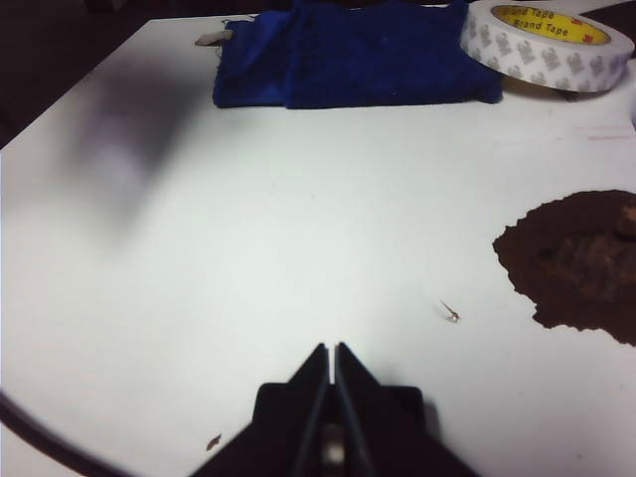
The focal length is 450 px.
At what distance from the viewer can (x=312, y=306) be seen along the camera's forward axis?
18.7cm

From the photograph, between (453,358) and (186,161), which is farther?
(186,161)

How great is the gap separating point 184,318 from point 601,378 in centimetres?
15.8

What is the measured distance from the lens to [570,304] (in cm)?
18.5

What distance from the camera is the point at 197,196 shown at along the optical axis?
9.74 inches

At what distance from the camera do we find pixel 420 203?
0.23 metres

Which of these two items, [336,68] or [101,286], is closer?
[101,286]

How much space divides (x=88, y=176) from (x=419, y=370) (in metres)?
0.22

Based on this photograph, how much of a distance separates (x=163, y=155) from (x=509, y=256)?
0.681 ft

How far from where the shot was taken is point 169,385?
0.536 ft

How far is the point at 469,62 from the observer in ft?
1.03

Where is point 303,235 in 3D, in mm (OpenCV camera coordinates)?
(-10, -1, 220)

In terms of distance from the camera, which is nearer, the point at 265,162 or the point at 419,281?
the point at 419,281

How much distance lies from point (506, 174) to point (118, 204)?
0.21 m

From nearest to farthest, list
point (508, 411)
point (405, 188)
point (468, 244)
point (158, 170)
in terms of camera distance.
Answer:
1. point (508, 411)
2. point (468, 244)
3. point (405, 188)
4. point (158, 170)

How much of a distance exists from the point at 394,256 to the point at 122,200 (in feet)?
0.50

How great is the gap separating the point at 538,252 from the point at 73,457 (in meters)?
0.20

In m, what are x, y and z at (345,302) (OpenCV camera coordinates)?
(0.009, 0.027, 0.188)

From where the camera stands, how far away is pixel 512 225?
0.22 m

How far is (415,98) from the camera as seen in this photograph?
12.44 inches

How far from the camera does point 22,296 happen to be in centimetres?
19.8

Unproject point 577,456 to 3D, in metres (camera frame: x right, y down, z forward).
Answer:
(0.080, 0.069, 0.142)

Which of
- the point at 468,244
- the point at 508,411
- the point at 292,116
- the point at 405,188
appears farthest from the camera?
the point at 292,116
